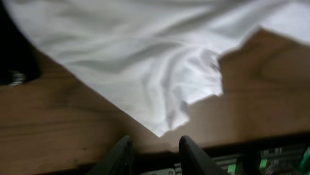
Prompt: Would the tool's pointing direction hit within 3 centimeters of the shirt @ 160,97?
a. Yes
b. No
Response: b.

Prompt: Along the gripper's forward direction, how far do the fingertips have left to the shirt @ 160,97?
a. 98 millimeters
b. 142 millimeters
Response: b.

